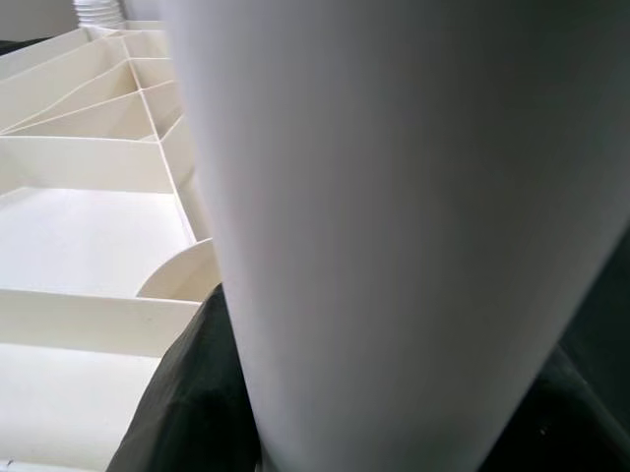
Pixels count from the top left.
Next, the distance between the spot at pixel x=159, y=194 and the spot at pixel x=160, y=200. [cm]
approx. 0.7 cm

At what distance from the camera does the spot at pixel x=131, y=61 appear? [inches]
approx. 14.9 in

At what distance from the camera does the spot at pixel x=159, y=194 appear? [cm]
approx. 25.5 cm

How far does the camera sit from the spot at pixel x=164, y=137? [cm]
approx. 27.1 cm

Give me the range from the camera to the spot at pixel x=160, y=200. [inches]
approx. 9.9 in

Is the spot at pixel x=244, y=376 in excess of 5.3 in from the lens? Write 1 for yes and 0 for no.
0

